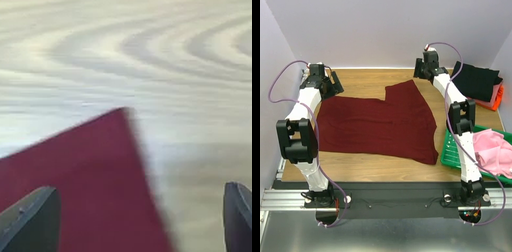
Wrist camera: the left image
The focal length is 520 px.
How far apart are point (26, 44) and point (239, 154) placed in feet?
0.359

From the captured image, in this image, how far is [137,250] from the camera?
0.224 metres

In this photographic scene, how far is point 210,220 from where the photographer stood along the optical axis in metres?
0.217

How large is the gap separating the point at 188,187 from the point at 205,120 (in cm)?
2.9

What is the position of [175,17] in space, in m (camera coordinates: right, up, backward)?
(0.022, 0.047, -0.226)

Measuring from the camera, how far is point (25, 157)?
0.240 m

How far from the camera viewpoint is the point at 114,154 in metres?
0.229

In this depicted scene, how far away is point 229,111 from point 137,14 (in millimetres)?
59

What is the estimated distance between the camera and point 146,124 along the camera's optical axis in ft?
0.742

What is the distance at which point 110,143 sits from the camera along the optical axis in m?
0.230

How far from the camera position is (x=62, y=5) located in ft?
0.786

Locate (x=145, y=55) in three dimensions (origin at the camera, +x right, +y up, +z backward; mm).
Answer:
(9, 31, -228)

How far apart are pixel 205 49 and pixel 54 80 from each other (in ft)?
0.230

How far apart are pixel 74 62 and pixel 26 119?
3.5cm

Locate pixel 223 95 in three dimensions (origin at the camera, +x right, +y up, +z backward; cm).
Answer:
(4.2, 1.3, -21.8)

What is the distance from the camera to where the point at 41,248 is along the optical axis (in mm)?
125

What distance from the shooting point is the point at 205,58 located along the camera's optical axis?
22.1 cm

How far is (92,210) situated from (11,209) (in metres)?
0.109
